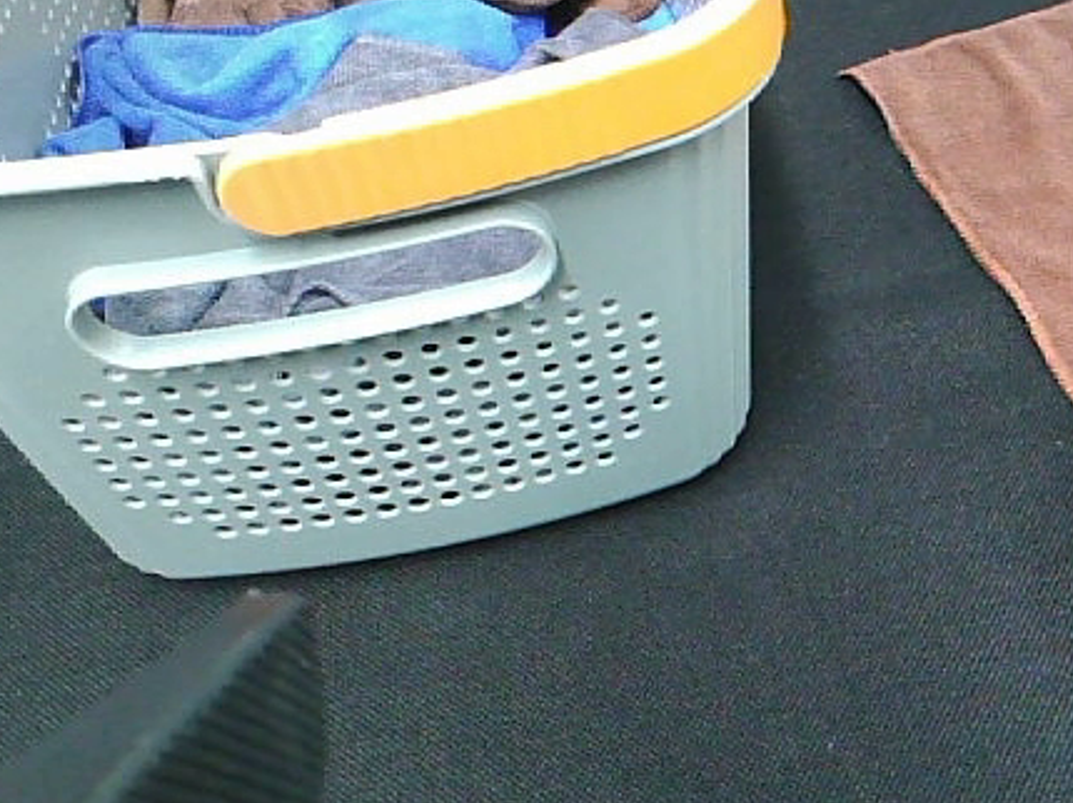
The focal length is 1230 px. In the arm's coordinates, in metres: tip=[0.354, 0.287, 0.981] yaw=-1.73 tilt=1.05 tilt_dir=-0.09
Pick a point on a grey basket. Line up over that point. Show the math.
Grey basket: at (402, 385)
Going straight down, the gripper lands: below the image
Gap right in the image: about -0.100 m
Gap up in the image: about 0.165 m
Image right, in the arm's axes = (cos(yaw), sin(yaw)) = (cos(-1.73), sin(-1.73)) = (-0.159, -0.987)
Image up, in the arm's axes = (-sin(yaw), cos(yaw)) = (0.987, -0.159)
Move = gap right * image right + gap up * image up = -0.100 * (-0.159, -0.987) + 0.165 * (0.987, -0.159) = (0.179, 0.072) m
Goal = tip + move = (0.354, 0.287) + (0.179, 0.072) = (0.533, 0.359) m
Distance to move = sqrt(0.179^2 + 0.072^2) = 0.193 m
Already lined up (within 0.02 m)? 0.193 >= 0.02, so no
